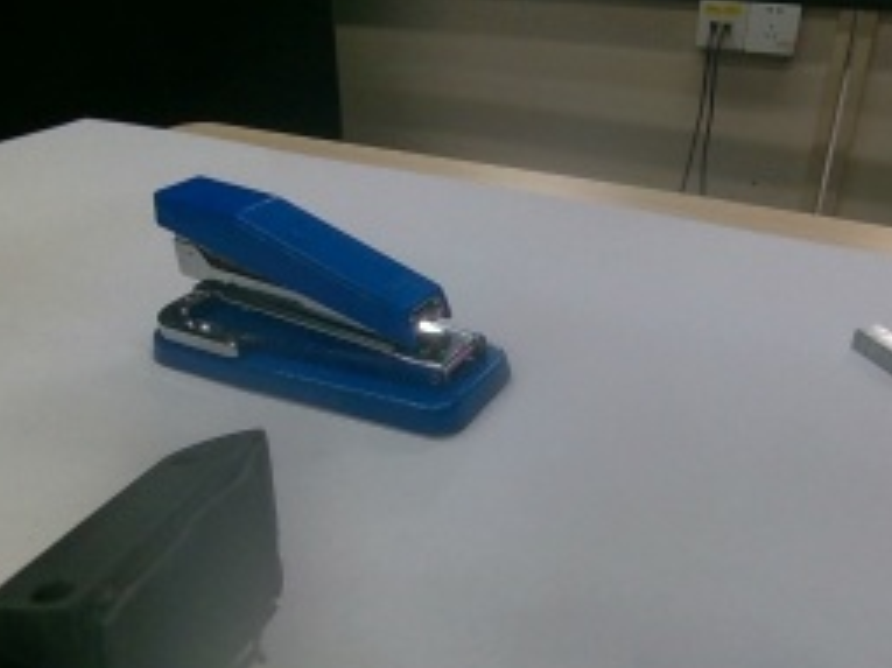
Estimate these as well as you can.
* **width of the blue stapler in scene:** 6 cm
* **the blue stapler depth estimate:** 27 cm
